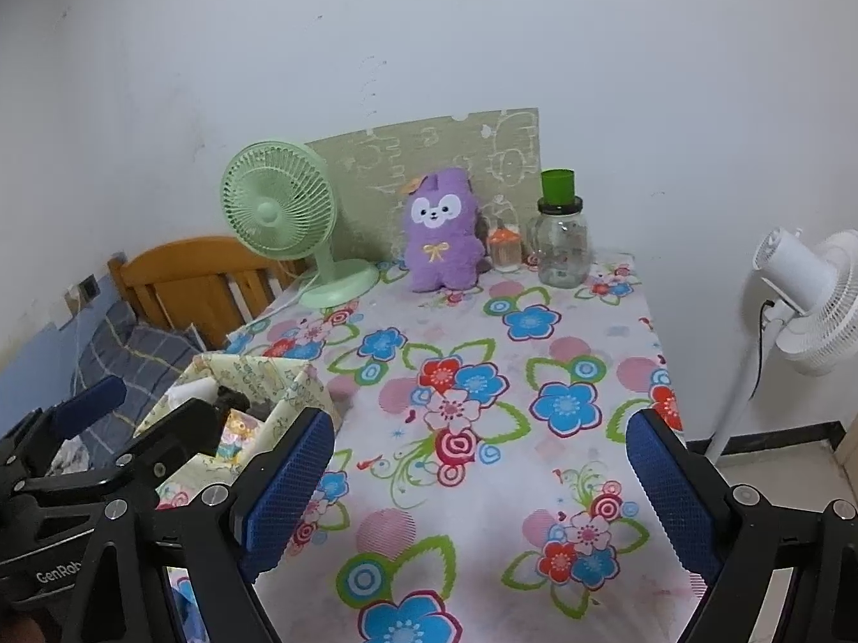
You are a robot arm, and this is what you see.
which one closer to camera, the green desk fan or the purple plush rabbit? The green desk fan.
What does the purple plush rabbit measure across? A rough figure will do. 0.12m.
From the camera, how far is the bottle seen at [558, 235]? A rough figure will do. 0.60m.
